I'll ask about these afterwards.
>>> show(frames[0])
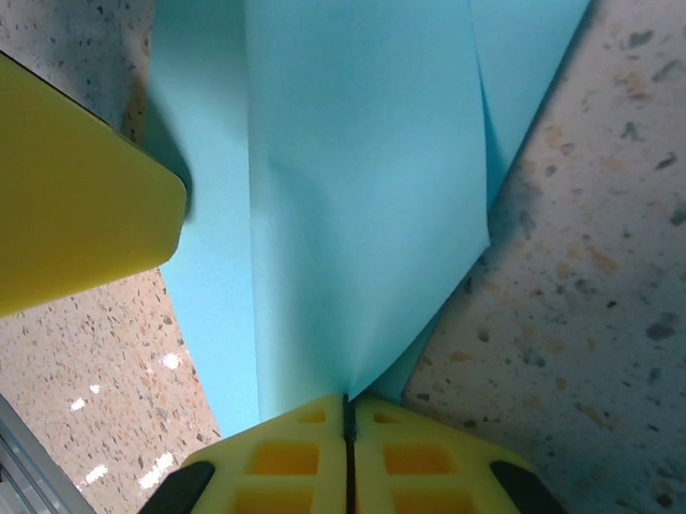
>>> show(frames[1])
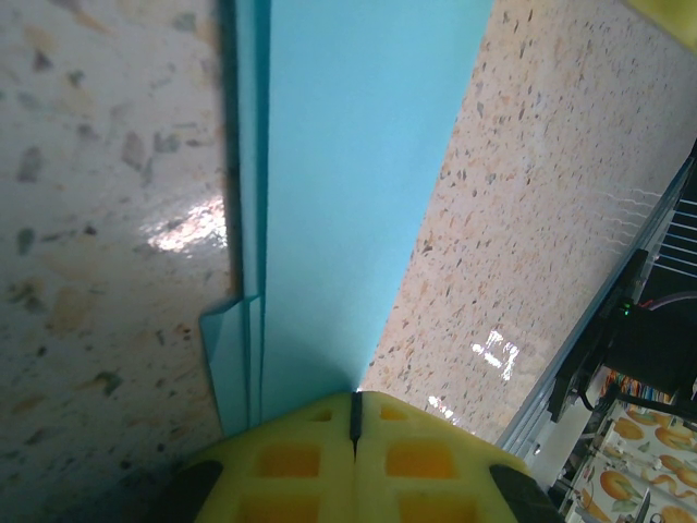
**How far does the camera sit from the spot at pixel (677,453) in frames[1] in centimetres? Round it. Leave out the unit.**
377

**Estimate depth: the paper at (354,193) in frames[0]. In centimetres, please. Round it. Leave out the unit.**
8

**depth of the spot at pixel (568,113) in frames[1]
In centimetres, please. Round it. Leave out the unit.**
14

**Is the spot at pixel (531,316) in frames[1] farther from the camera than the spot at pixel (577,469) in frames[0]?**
yes

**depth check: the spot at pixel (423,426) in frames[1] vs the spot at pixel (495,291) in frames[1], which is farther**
spot at pixel (495,291) in frames[1]

